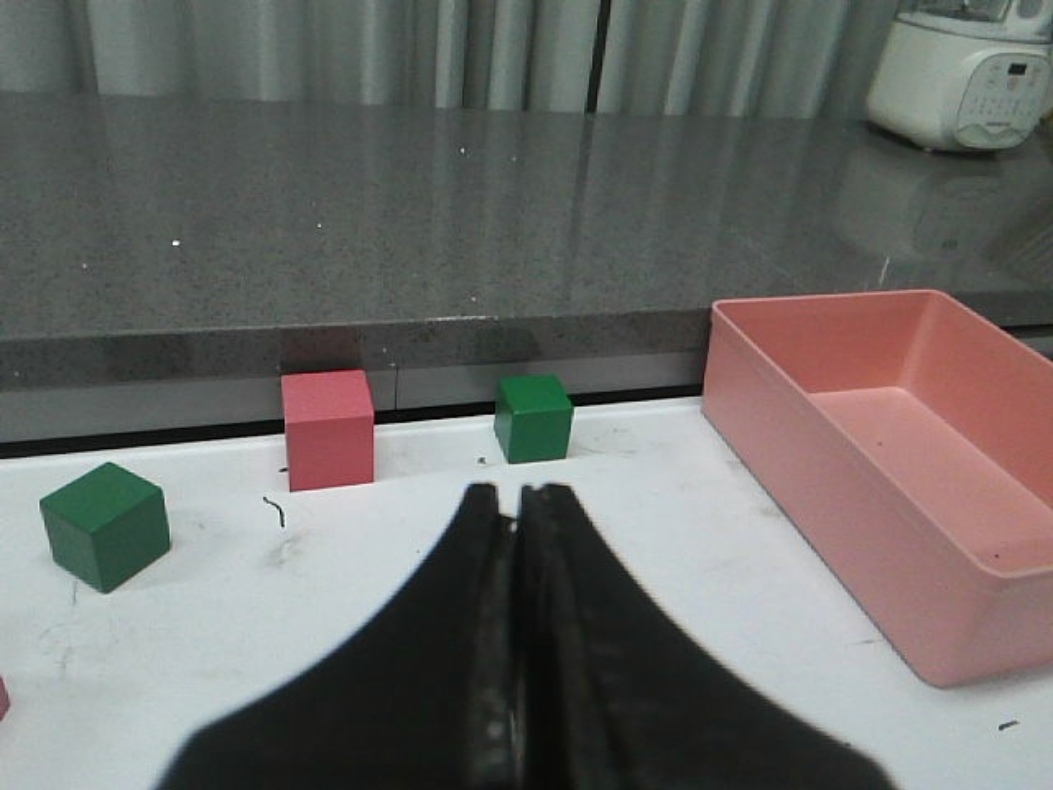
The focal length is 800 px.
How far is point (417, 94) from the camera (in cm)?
118.1
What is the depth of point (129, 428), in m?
0.595
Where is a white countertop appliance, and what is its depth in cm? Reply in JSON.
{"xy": [960, 83], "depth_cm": 115.0}
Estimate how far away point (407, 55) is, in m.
1.149
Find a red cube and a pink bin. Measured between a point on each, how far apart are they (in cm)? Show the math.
Red cube: at (326, 404), depth ≈ 56.3 cm
Pink bin: at (890, 415), depth ≈ 73.4 cm
Gap in the image plane ≈ 46.9 cm
Depth gap = 73.4 − 56.3 = 17.1 cm
Straight-line distance = √(gap in the image plane² + depth gap²) = √(46.9² + 17.1²) = 49.9 cm
